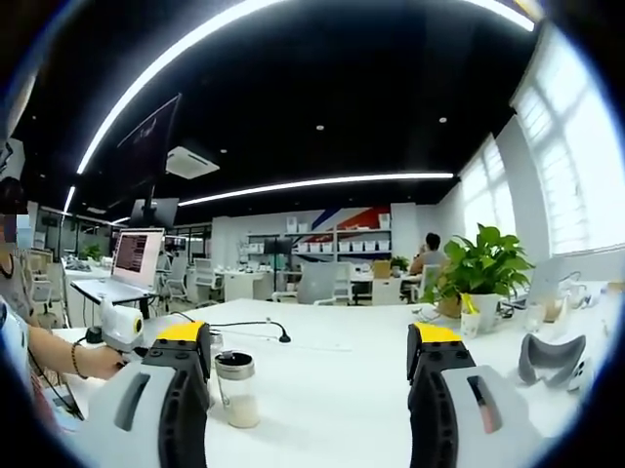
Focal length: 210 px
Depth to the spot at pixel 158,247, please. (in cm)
Looks like 63cm.
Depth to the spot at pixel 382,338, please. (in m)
Roughly 0.58m.
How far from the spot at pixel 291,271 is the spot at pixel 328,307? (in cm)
Straight line: 427cm.
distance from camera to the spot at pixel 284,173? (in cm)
Maybe 369cm.
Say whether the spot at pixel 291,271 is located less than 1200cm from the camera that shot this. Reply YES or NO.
YES.
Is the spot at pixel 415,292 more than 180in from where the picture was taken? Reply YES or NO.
NO.
